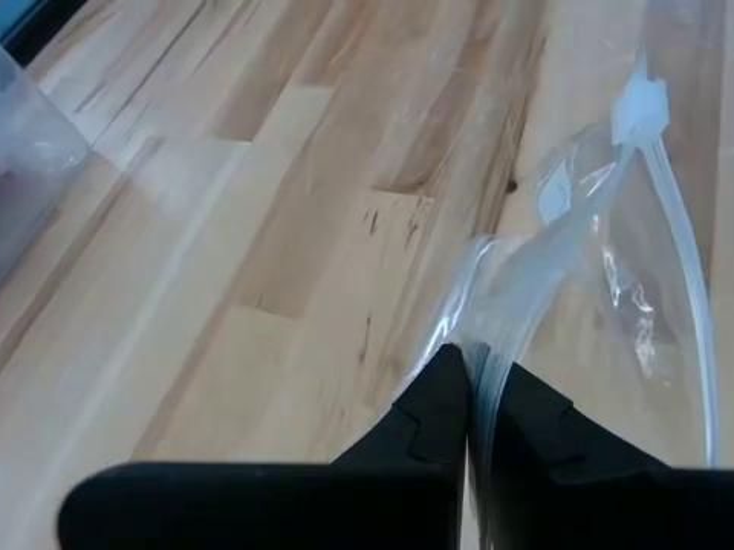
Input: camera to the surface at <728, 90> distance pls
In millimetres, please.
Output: 250
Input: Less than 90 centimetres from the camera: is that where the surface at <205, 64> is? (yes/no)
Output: Yes
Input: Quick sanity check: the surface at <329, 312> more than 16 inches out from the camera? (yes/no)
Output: No
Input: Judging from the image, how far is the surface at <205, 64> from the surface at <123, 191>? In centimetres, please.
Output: 12.5
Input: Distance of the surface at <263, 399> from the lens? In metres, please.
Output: 0.234
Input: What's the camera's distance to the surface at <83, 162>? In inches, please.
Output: 14.5
